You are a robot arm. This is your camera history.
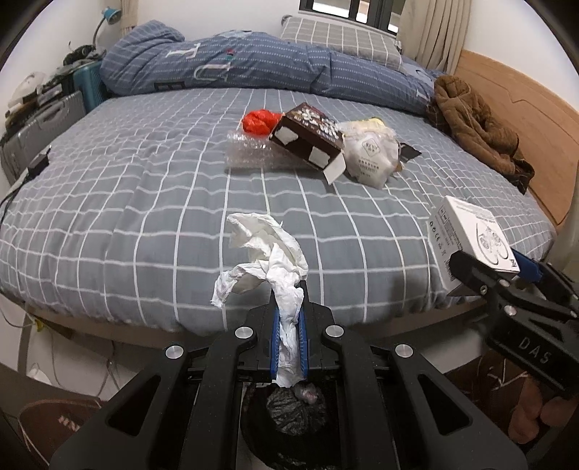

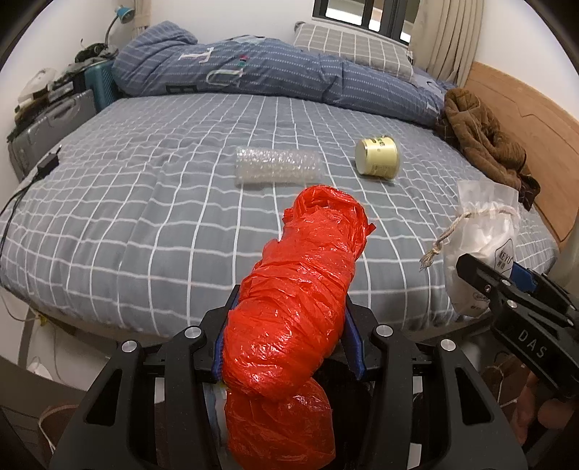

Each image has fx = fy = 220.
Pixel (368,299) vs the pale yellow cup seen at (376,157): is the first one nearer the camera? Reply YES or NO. YES.
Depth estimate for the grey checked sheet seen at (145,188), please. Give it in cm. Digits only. 28.2
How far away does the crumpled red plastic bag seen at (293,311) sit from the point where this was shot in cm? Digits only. 7.7
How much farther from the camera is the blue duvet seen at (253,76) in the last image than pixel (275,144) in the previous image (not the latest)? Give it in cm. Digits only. 40.0
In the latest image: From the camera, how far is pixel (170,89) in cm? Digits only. 71.4
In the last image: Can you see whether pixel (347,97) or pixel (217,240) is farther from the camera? pixel (347,97)
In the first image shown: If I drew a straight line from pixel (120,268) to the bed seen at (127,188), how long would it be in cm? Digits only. 13.1
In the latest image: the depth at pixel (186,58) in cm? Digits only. 63.3
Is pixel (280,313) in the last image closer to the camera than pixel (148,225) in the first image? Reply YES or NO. YES.
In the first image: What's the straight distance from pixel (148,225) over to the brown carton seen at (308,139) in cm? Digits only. 22.2
